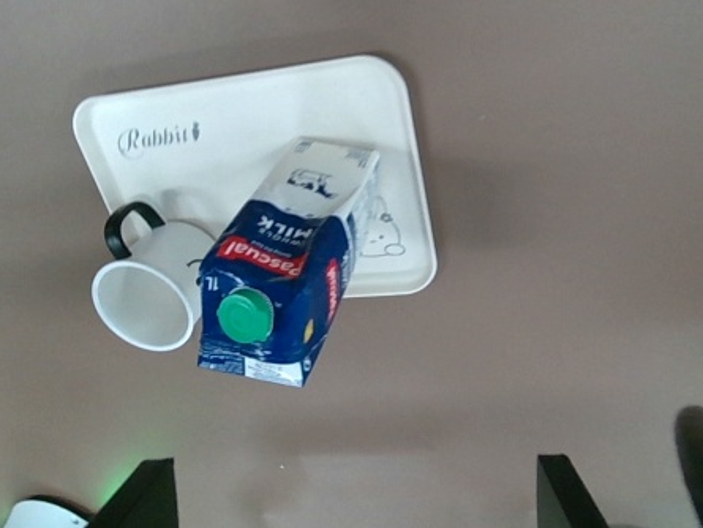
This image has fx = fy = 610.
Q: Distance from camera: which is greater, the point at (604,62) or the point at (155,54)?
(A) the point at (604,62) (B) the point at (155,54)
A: B
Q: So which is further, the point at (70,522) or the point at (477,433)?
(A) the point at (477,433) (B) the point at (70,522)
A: B
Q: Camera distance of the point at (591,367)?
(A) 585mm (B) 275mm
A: A
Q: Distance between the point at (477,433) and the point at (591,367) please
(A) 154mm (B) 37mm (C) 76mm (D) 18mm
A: A
